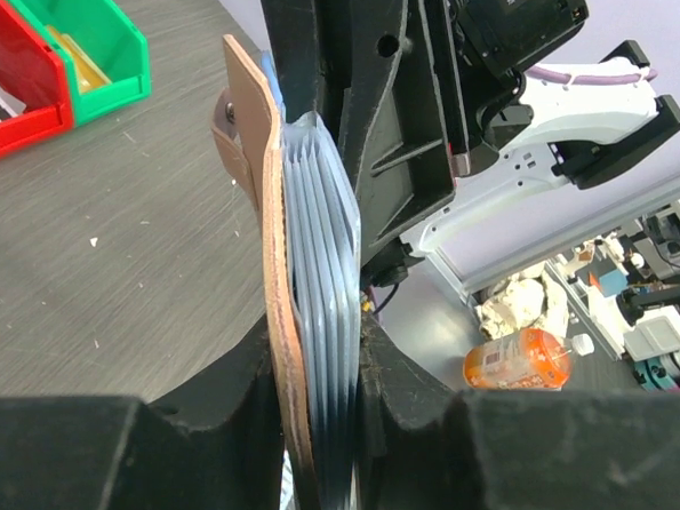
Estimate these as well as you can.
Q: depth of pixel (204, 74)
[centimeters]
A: It's about 72.3 cm away.
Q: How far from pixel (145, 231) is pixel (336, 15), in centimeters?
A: Just about 41.6 cm.
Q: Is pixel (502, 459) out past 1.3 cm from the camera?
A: yes
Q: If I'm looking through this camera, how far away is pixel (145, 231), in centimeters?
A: Pixel (145, 231) sits about 53.3 cm away.
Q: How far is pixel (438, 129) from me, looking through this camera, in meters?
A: It's 0.189 m away.
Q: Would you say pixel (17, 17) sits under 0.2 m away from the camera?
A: no
